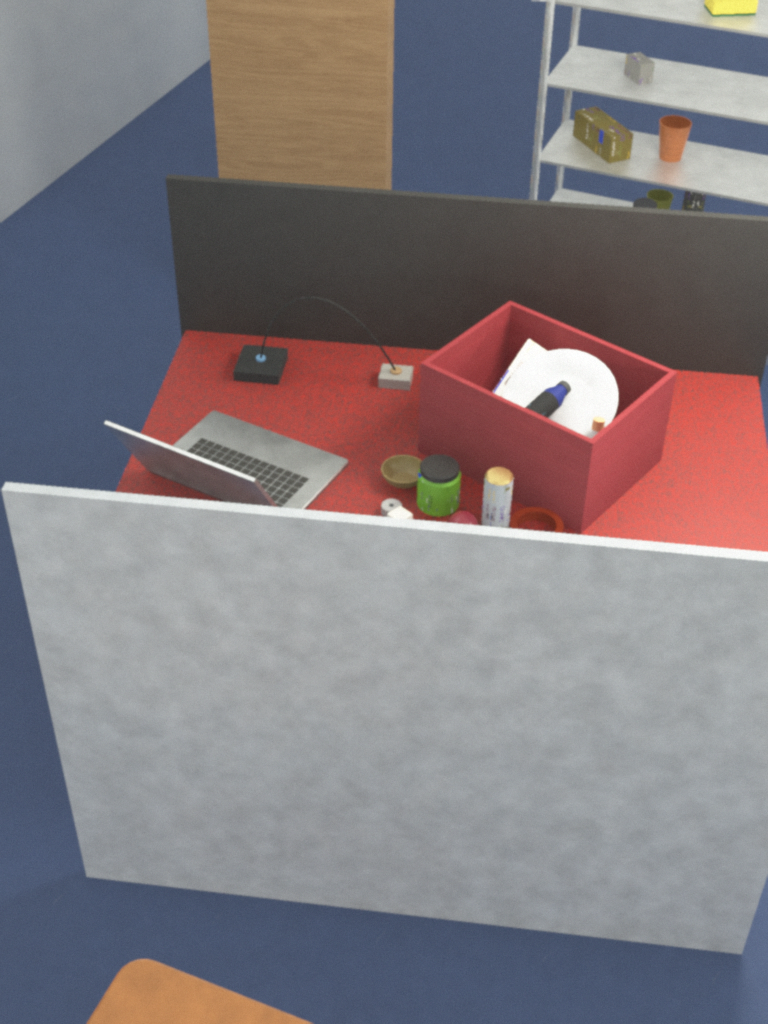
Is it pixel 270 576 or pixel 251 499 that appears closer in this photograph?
pixel 270 576

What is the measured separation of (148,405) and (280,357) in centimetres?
111.1

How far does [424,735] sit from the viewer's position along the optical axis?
2407 millimetres

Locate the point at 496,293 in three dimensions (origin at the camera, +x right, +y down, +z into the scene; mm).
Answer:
(246, -477, 3017)

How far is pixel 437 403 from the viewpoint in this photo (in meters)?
2.737

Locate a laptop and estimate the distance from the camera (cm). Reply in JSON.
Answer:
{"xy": [242, 451], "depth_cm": 282.5}

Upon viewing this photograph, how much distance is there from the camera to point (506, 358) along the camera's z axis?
116.52 inches

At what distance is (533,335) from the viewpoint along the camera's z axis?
2.877 meters

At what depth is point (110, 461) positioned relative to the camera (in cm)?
386.2

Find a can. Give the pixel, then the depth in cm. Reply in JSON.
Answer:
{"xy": [497, 497], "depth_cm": 258.5}

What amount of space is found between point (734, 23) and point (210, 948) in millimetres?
2510

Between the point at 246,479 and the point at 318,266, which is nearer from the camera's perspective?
the point at 246,479

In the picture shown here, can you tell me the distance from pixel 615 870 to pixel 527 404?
91.1 cm

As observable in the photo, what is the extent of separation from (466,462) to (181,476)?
1.859 feet

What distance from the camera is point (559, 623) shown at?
2.190 metres

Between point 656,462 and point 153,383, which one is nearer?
point 656,462

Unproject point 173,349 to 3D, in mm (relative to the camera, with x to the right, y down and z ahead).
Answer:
(-654, -505, 4288)

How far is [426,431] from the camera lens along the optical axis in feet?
9.192

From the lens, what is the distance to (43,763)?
3049mm
